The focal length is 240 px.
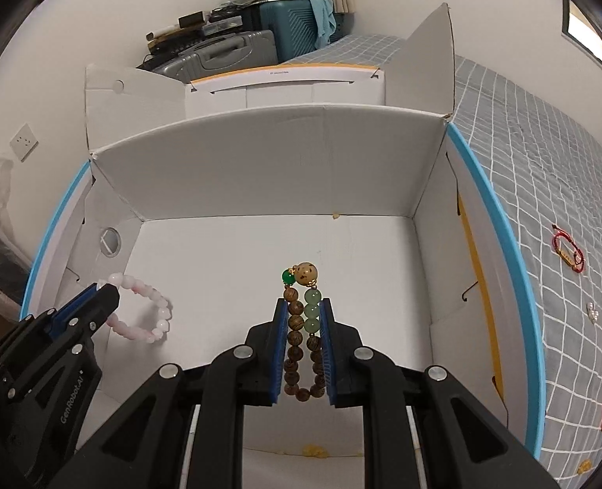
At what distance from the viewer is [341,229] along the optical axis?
0.24 metres

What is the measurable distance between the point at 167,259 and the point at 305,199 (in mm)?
163

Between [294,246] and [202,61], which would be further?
[202,61]

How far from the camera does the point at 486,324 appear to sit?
97 millimetres

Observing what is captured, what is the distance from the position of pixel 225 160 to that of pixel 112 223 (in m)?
0.16

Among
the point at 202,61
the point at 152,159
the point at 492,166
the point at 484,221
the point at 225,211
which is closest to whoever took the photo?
the point at 484,221

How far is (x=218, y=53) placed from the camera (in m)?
0.52

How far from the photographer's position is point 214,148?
0.18 metres

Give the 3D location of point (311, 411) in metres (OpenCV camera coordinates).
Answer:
(0.007, 0.126, 0.151)

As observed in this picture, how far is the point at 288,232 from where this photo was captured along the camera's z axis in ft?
0.79

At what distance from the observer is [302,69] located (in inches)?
12.53

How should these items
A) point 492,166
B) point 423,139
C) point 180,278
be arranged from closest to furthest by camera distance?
point 423,139, point 180,278, point 492,166

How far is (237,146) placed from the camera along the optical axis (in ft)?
0.58

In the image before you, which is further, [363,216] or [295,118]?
[363,216]

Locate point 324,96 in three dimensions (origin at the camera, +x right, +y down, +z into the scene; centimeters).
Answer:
(3.7, -23.7, 33.4)

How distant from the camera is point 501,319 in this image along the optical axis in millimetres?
84

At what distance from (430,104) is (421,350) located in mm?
212

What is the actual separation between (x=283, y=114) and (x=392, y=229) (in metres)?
0.15

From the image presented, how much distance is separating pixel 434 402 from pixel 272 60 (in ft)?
3.14

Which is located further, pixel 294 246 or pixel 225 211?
pixel 225 211

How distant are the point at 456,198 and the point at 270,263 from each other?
6.55 inches

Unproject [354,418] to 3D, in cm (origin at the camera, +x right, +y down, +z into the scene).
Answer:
(3.9, 13.1, 14.4)

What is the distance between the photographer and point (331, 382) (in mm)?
69
